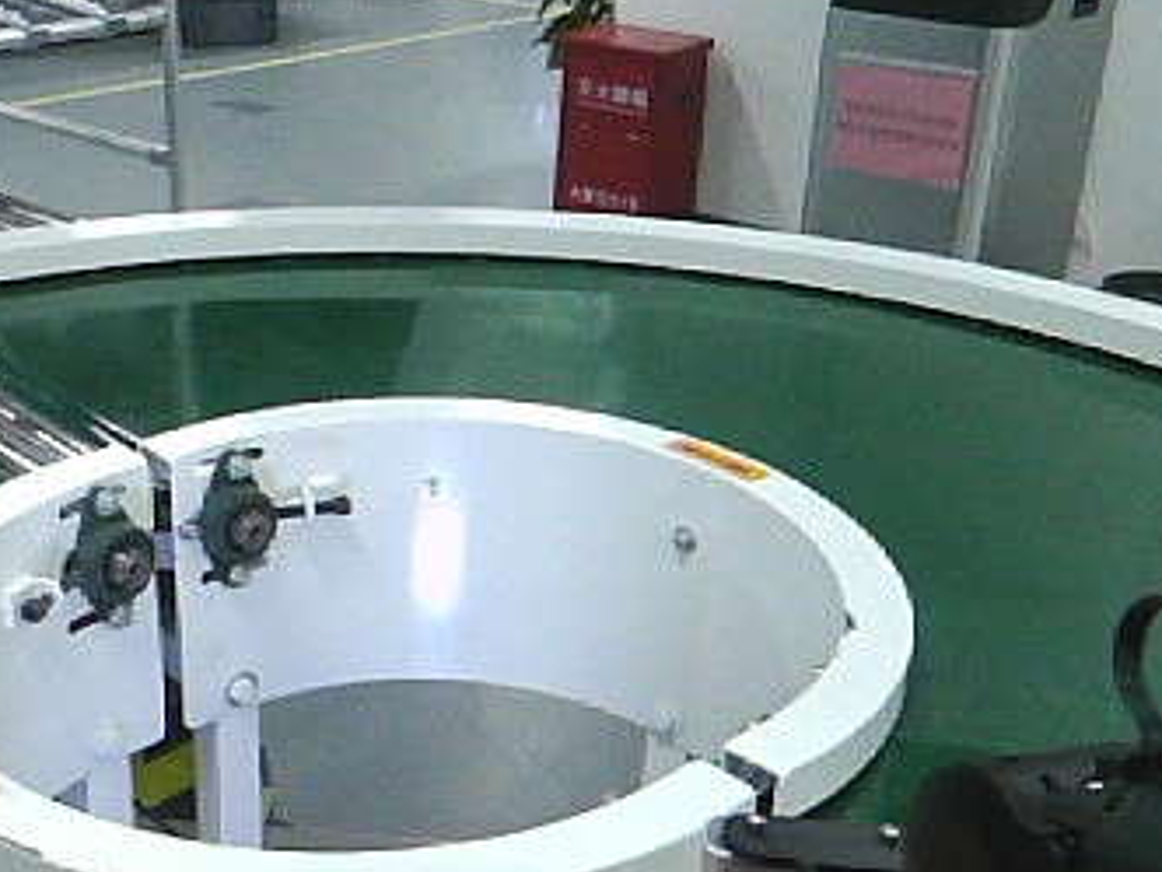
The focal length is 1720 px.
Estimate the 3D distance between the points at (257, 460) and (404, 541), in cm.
13.9
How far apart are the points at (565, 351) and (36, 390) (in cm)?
46.3
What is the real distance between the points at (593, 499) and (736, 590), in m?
0.138
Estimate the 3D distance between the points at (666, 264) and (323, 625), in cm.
60.0
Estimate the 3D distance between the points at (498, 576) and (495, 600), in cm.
2.2
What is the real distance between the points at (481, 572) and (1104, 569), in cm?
44.5
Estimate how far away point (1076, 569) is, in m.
1.172
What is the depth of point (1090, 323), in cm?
153.2
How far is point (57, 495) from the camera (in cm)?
117.2
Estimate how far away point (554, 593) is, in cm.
132.6
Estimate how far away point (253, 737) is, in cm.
136.7
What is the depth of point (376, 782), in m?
2.284
